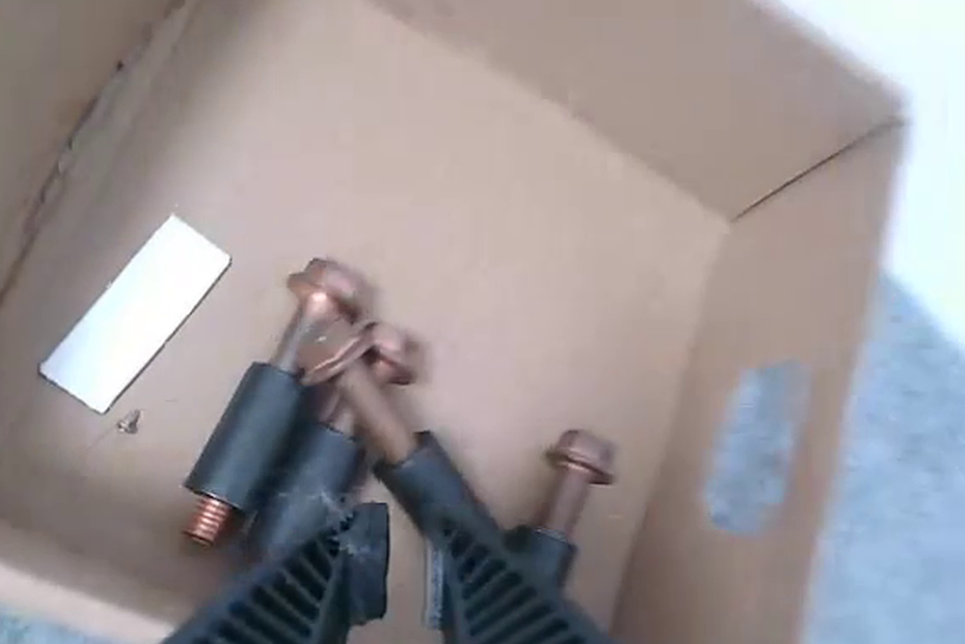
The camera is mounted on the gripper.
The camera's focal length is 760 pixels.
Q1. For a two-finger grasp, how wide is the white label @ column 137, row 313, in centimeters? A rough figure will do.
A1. About 2 centimeters.

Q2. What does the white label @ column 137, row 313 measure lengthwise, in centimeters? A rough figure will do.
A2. About 5 centimeters.

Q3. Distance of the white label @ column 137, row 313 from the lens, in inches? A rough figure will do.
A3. About 7 inches.

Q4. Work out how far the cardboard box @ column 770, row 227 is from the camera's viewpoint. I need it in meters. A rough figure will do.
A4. About 0.24 meters.

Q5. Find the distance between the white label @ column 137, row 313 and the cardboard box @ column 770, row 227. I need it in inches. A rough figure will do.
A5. About 7 inches.

